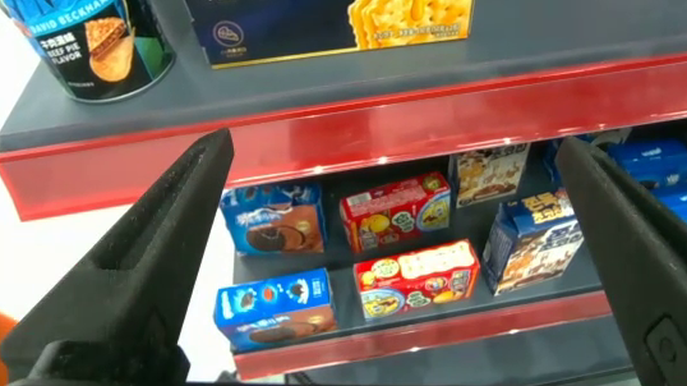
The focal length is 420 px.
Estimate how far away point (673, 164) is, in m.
0.549
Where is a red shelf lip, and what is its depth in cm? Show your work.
Location: (359, 133)
Edge pixels: (380, 96), (390, 161)
Apparent span = √((390 - 380)² + (161 - 96)²) = 66 px
Physical span ≈ 4.0 cm
Depth = focal length · physical span / apparent span = 420 · 4.0 / 66 = 25.5 cm
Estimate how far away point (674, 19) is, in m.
0.261
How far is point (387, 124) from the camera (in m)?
0.237
